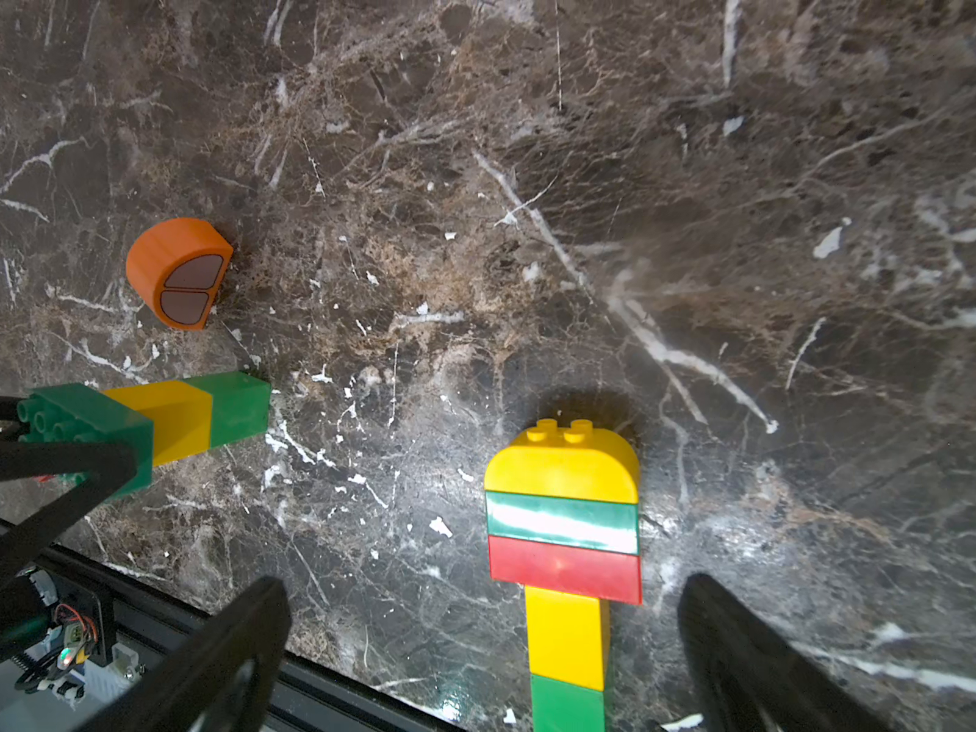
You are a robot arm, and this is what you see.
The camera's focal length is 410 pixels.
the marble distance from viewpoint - 164 mm.
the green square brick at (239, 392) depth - 252 mm.
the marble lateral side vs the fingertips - Right.
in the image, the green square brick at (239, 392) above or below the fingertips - Above.
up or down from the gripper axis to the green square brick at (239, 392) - Down.
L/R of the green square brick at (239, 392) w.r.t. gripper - Left.
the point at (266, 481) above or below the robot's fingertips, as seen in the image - Above.
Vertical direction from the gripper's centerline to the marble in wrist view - Up.
